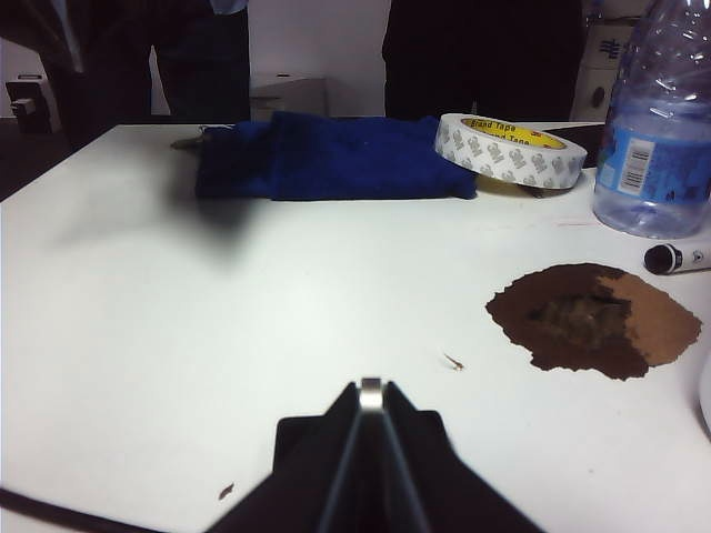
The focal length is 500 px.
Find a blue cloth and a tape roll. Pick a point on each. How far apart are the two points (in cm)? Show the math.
Blue cloth: at (300, 156), depth ~ 39.0 cm
Tape roll: at (509, 152), depth ~ 35.4 cm
Gap across the image ~ 15.1 cm
Depth gap = 39.0 - 35.4 = 3.6 cm
Distance = sqrt(gap across the image**2 + depth gap**2) = sqrt(15.1**2 + 3.6**2) = 15.5 cm
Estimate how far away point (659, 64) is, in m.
0.298
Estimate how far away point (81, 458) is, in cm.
16.3
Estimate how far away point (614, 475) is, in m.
0.168
